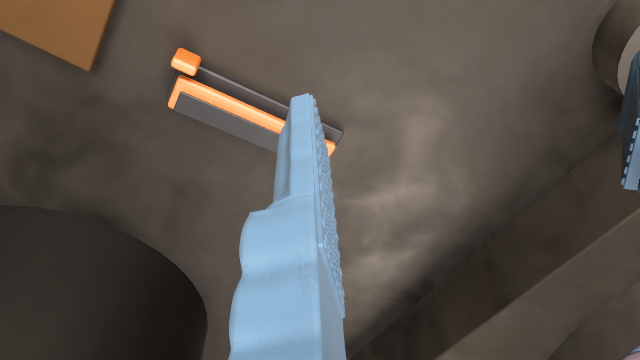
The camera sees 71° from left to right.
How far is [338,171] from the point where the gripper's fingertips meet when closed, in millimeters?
118

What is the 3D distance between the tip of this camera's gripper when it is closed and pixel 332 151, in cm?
8.8

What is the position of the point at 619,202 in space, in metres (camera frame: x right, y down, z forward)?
(0.189, 0.014, 0.283)

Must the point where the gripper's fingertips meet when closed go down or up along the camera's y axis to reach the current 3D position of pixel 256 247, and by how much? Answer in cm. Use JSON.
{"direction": "down", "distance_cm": 4.2}

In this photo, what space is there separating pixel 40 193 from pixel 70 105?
8.2cm

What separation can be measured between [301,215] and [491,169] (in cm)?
23.4

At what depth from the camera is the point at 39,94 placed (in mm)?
273

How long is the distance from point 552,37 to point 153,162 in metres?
0.264

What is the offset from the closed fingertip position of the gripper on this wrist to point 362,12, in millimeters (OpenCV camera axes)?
(23, -70, 49)

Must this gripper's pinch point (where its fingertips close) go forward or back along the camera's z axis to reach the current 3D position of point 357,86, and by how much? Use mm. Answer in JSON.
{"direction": "forward", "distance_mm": 77}

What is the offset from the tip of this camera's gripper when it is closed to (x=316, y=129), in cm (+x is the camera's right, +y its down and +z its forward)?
(-0.3, 0.5, -3.1)

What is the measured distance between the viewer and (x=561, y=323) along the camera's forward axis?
13.35 inches

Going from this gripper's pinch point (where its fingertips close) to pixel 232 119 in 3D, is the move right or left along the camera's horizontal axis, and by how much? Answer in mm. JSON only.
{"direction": "left", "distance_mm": 54}

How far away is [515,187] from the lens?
0.334 meters

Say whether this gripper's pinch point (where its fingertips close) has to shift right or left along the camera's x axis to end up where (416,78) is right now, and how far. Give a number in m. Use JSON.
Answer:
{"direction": "right", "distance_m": 0.058}

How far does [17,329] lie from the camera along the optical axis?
258 mm

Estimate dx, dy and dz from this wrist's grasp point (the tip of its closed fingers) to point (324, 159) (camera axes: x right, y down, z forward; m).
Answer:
(0.001, 0.016, -0.027)

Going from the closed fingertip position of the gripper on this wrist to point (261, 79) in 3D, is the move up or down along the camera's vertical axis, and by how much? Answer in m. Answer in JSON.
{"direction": "up", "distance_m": 0.037}

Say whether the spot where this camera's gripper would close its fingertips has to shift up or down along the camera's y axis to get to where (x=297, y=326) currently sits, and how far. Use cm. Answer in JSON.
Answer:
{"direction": "down", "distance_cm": 5.6}

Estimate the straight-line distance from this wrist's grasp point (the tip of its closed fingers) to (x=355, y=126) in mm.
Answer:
97
